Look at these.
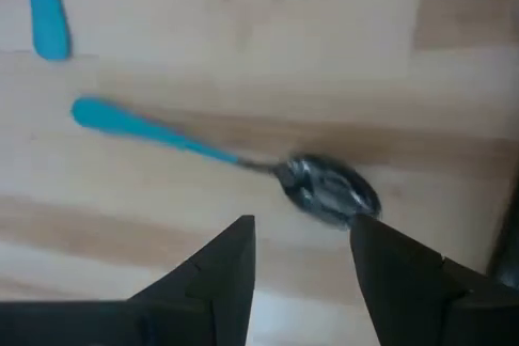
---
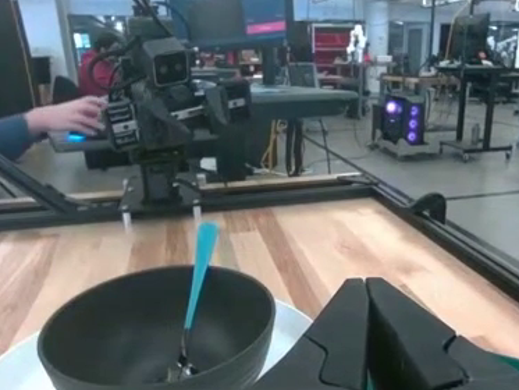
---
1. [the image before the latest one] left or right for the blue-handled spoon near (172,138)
Left for the blue-handled spoon near (172,138).
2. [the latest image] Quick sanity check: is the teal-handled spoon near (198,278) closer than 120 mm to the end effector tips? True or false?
False.
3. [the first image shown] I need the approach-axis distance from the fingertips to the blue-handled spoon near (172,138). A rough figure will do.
92 mm or so.
